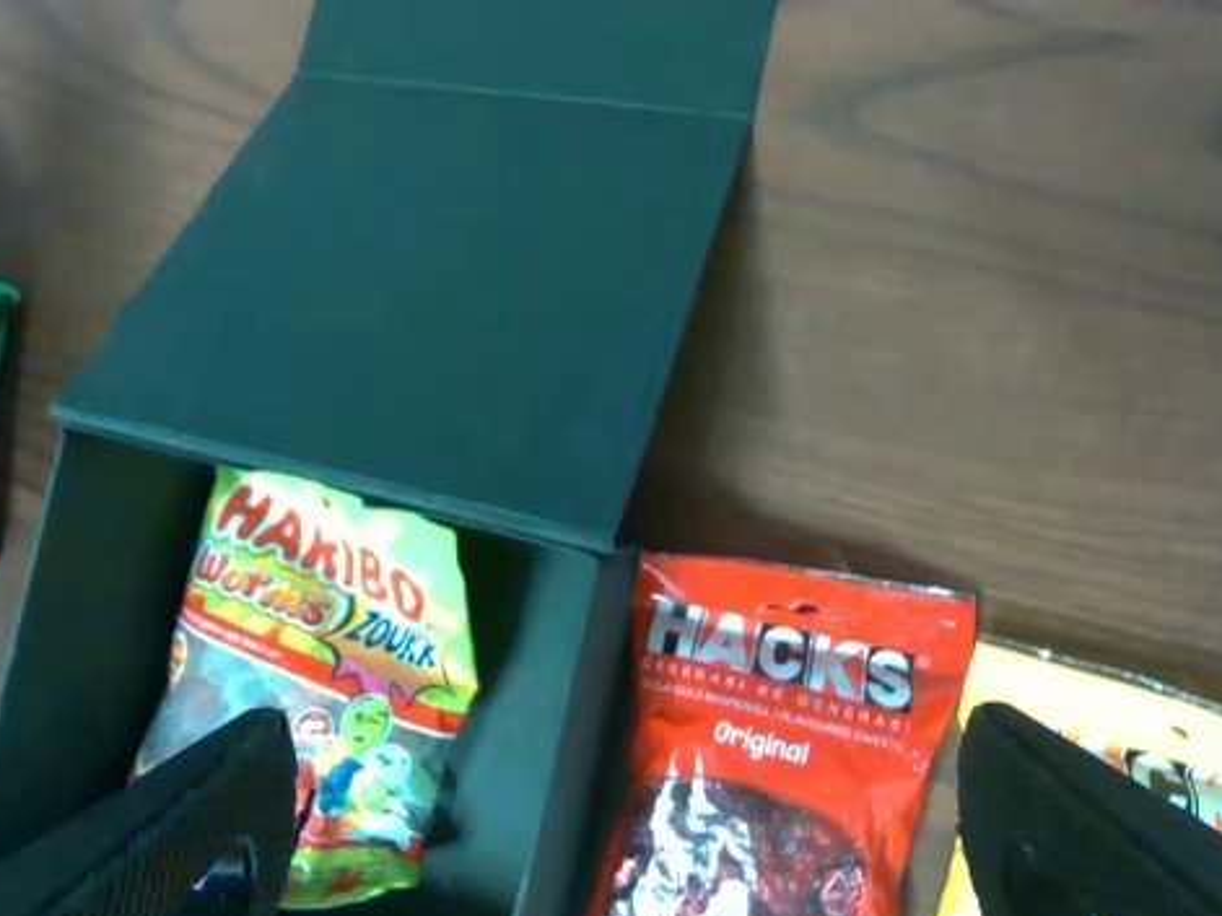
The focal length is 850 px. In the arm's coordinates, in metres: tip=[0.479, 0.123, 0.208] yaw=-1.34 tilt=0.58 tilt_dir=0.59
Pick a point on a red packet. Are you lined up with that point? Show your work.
Red packet: at (797, 662)
Spot straight below the gripper: (746, 633)
Error right in the image ≈ 0.016 m
Error up in the image ≈ -0.009 m
Image right, in the arm's axes = (cos(yaw), sin(yaw)) = (cos(-1.34), sin(-1.34)) = (0.229, -0.973)
Image up, in the arm's axes = (-sin(yaw), cos(yaw)) = (0.973, 0.229)
Move = error right × image right + error up × image up = 0.016 × (0.229, -0.973) + (-0.009) × (0.973, 0.229) = (-0.005, -0.018) m
Goal = tip + move = (0.479, 0.123) + (-0.005, -0.018) = (0.474, 0.105) m
Length of the move = √((-0.005)² + (-0.018)²) = 0.019 m
Lined up (within 0.02 m)? 0.019 < 0.02, so yes
